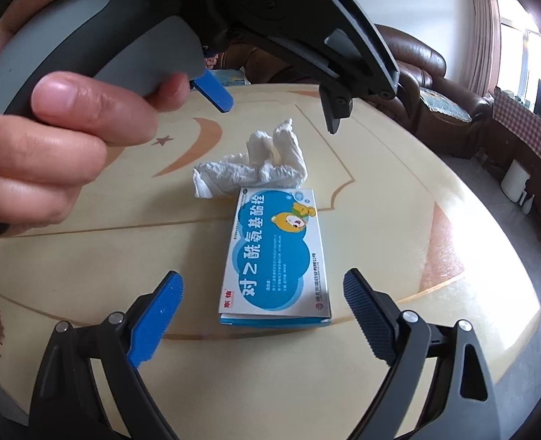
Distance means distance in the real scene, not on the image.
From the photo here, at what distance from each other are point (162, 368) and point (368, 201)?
0.22m

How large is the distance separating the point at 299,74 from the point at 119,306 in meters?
1.10

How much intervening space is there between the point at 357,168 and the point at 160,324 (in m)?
0.26

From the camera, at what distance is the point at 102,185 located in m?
0.23

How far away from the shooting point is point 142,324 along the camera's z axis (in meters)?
0.07

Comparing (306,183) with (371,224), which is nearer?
(371,224)

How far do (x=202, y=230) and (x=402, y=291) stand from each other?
16.8 cm

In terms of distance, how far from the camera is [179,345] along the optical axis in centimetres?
11.2

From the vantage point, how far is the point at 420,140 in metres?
1.16

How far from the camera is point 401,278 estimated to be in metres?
0.14

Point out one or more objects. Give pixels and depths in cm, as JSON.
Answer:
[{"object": "box", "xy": [276, 256], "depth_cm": 13.5}, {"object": "tissue", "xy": [258, 166], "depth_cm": 18.5}]

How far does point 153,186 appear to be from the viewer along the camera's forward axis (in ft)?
0.74

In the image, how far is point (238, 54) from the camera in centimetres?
115.2

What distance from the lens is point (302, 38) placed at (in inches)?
2.71

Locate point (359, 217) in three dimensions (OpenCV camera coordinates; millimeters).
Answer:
(82, -2, 191)

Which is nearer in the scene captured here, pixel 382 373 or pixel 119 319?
pixel 119 319

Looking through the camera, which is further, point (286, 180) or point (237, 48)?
point (237, 48)

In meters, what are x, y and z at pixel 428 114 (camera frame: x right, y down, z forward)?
(0.987, -0.644, 0.979)
